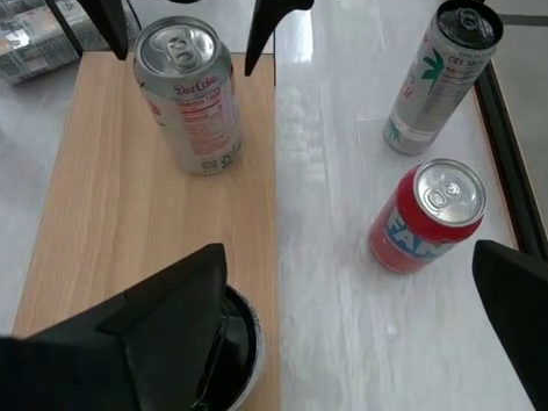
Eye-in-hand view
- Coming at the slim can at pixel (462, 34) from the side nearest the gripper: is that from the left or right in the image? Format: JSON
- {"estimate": "left"}
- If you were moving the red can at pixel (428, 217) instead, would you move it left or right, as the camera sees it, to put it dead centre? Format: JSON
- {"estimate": "left"}
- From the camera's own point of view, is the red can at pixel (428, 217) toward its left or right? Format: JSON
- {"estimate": "right"}
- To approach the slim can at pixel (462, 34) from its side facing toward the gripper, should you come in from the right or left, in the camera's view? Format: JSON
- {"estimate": "left"}
